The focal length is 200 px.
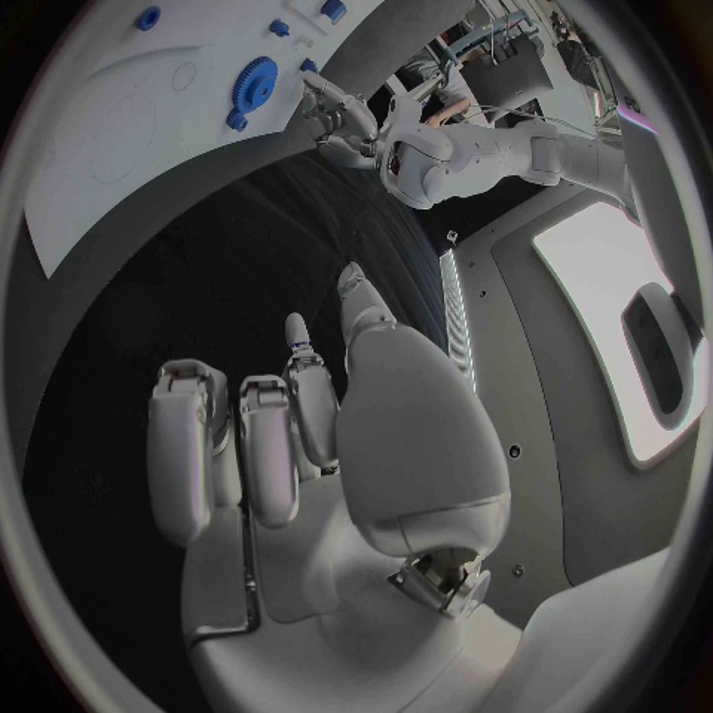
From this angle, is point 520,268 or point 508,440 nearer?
point 508,440

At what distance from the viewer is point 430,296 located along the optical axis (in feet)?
5.883

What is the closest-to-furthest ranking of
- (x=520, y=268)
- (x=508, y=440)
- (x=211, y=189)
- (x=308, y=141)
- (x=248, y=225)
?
(x=211, y=189) < (x=308, y=141) < (x=248, y=225) < (x=508, y=440) < (x=520, y=268)

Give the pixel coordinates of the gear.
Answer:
(253, 88)

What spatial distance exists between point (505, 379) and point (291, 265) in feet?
5.319

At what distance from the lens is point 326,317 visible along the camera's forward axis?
2.505 ft

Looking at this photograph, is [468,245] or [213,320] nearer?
[213,320]

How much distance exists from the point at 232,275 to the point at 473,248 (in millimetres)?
2857

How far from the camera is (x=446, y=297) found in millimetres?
2251

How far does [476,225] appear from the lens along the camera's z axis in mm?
2297

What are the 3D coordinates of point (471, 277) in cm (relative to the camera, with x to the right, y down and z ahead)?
(145.9, -76.6, 209.7)

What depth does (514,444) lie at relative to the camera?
1056 mm

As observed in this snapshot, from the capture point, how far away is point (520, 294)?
4.754 feet

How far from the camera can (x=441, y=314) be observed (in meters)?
1.979

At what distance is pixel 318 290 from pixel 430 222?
255.1 centimetres

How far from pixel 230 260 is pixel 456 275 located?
2.595 meters

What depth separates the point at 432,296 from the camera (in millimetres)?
1876

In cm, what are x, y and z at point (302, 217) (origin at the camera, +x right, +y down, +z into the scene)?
(-21.5, -48.9, 78.8)
